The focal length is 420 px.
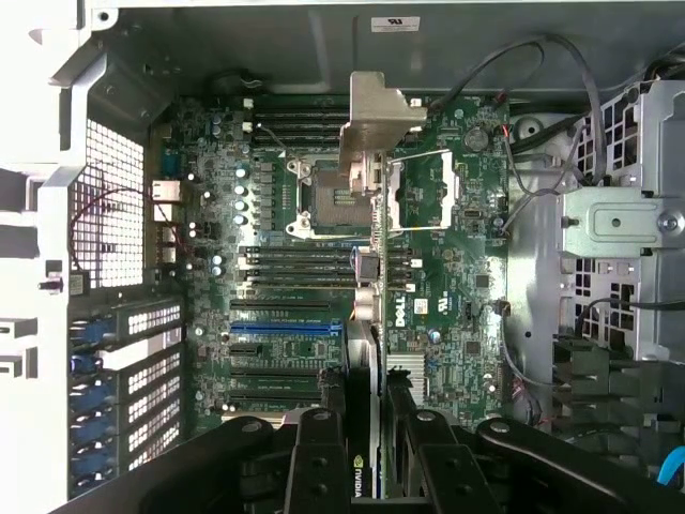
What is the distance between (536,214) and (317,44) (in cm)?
23.8

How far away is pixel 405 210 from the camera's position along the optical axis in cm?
37.0

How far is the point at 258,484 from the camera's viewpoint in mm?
95

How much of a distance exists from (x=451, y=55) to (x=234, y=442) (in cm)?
30.0

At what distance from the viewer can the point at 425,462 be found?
0.09 m

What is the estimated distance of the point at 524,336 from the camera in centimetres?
38.1

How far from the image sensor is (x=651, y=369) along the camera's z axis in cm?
28.6

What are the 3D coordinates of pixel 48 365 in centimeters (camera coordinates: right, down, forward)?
(-16.3, 5.8, 23.2)

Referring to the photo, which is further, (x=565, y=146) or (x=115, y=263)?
(x=565, y=146)

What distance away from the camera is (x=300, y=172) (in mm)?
372

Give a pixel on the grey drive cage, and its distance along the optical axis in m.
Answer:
(621, 230), 0.286 m

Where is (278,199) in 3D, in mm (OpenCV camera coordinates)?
(-56, -56, 376)

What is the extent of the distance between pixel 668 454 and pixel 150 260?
411 mm

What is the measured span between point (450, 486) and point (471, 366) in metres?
0.31

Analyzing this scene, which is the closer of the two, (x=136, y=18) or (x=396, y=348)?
(x=136, y=18)

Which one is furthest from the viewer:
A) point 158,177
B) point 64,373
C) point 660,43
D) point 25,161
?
point 25,161

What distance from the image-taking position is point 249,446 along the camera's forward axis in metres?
0.09

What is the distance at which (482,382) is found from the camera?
369 millimetres
